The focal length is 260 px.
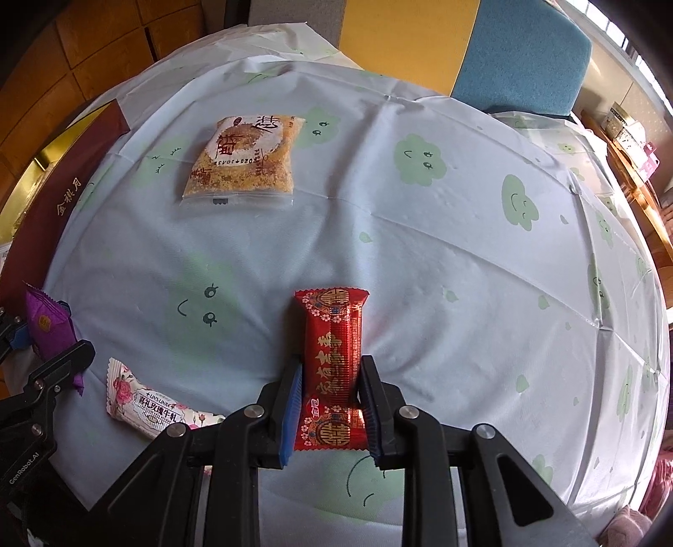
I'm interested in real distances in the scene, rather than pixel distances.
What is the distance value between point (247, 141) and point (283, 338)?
0.433ft

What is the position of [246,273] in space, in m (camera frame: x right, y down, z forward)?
(-0.046, -0.011, 0.136)

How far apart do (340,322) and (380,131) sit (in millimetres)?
173

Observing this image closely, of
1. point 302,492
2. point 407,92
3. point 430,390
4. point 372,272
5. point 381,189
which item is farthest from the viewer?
point 407,92

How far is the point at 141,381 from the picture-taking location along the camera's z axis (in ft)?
0.359

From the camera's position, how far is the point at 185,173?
0.160m

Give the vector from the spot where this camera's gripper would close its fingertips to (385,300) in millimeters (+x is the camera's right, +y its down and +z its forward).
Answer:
(28, -33, 7)

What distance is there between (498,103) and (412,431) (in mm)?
879

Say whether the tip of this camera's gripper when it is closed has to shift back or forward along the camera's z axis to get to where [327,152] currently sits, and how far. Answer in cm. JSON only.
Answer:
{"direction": "forward", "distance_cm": 4.5}

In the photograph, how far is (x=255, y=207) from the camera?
0.152m

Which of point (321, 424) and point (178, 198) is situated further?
point (178, 198)

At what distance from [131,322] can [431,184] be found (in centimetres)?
22.3

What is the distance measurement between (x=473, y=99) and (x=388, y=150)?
2.272 ft

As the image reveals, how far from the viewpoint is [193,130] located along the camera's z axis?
0.180 meters

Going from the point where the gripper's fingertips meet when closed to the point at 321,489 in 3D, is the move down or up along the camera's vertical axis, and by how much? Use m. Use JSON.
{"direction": "down", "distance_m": 0.057}

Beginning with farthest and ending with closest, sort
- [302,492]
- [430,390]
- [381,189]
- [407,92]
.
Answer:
[407,92] → [381,189] → [430,390] → [302,492]

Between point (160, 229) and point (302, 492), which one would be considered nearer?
point (302, 492)

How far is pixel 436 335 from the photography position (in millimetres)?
130

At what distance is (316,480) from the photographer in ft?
0.327

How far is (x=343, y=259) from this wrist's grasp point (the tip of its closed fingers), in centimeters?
5.7

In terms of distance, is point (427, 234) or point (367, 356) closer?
point (367, 356)

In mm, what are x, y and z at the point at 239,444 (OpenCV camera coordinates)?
(-26, 43, 62)

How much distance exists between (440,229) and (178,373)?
177mm

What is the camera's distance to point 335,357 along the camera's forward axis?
110 millimetres

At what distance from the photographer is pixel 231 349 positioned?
0.398 ft

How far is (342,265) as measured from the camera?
14.1 cm

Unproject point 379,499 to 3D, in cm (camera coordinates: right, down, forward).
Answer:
(2.4, 10.2, 9.6)
